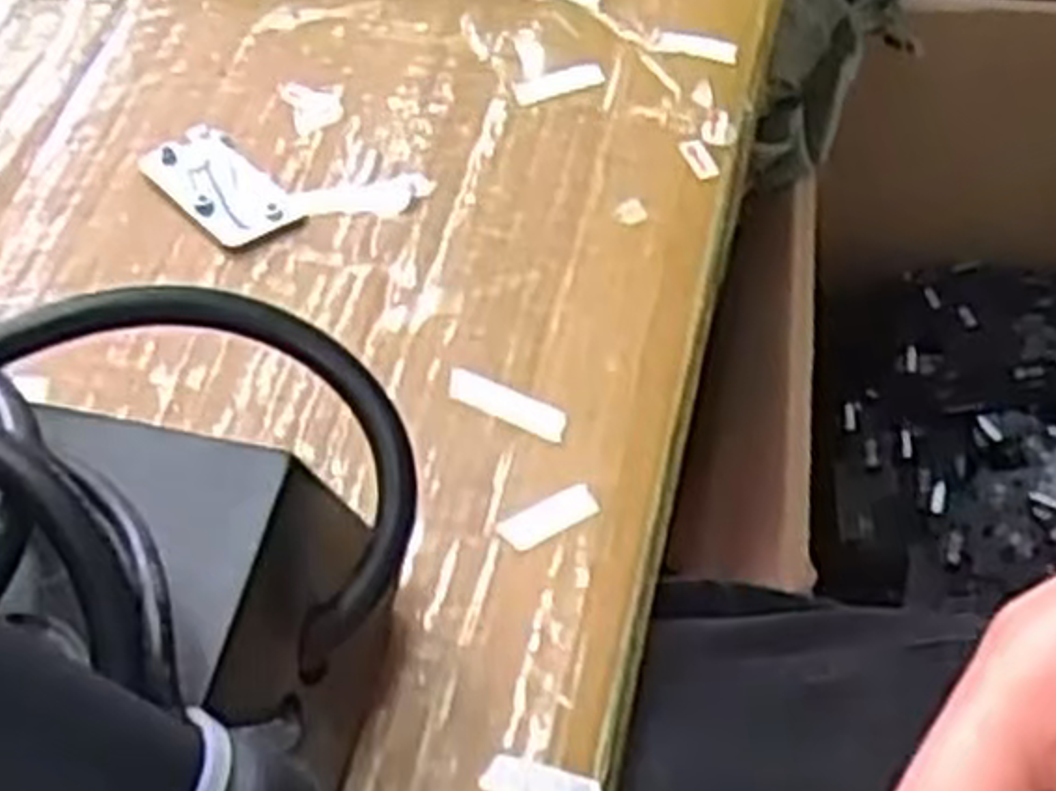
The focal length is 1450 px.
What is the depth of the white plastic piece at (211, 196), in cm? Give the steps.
Edges: (168, 140), (272, 236)
Real size ≈ 2.9 cm
Apparent size = sqrt((272 - 168)^2 + (236 - 140)^2) = 142 px
Distance = focal length * real size / apparent size = 1450 * 2.9 / 142 = 29.6 cm
